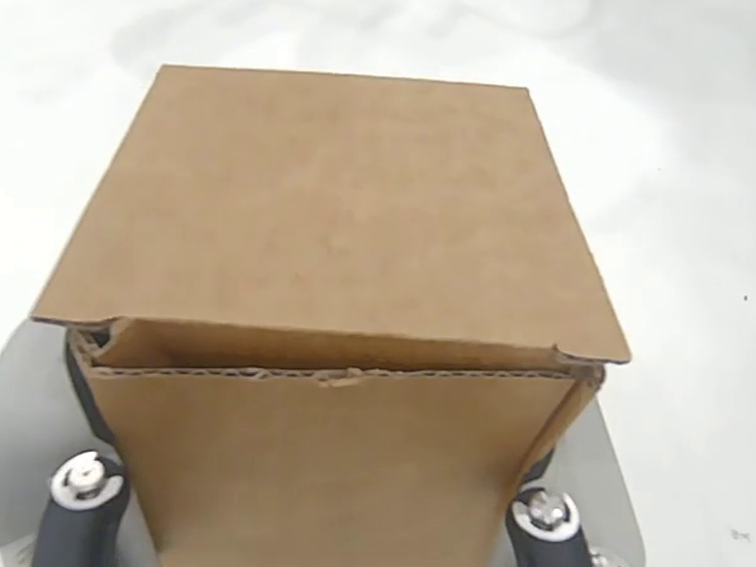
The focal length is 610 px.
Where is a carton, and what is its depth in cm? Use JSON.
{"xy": [326, 239], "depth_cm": 9.9}
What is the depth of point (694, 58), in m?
0.292
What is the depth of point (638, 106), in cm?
27.3
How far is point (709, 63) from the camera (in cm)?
29.0
